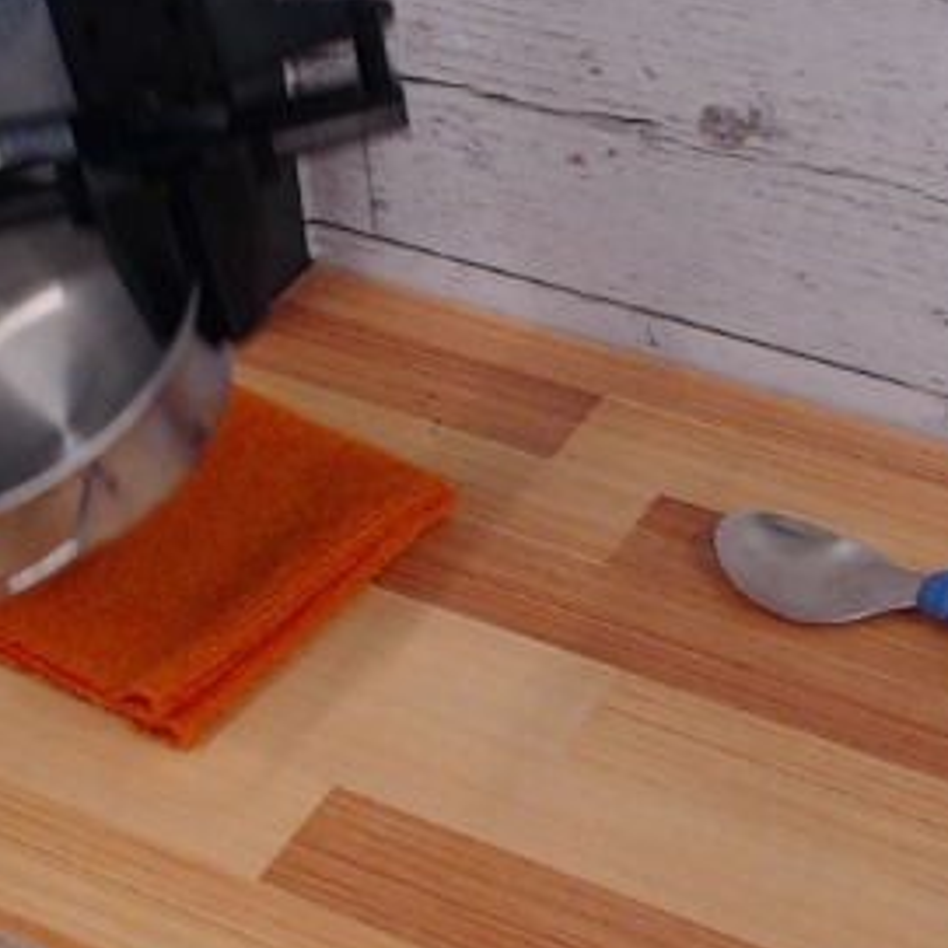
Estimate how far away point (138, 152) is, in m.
0.43
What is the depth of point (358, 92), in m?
0.44
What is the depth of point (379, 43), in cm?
43.2
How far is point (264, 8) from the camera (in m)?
0.43
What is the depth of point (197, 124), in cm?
43.7
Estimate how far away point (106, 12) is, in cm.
39.9
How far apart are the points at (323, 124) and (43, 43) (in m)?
0.06
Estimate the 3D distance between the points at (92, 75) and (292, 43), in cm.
4.0
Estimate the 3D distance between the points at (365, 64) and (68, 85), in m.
0.06
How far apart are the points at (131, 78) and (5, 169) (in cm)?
3.9
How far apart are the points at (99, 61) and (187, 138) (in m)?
0.03
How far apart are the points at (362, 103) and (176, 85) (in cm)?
4.1
